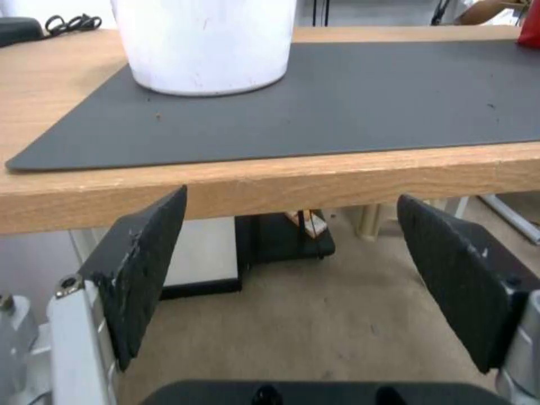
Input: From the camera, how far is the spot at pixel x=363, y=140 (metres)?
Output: The spot at pixel x=363, y=140 sits about 0.223 metres away.
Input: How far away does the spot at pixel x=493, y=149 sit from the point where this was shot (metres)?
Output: About 0.219 metres from the camera.
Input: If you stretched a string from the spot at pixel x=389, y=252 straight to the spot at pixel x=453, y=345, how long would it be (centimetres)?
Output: I get 40.0 centimetres.
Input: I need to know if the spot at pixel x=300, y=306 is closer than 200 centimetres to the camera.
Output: yes
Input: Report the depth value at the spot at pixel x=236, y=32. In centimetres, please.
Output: It's about 27.6 centimetres away.
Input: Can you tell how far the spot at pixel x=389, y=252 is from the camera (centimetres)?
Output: About 132.5 centimetres from the camera.
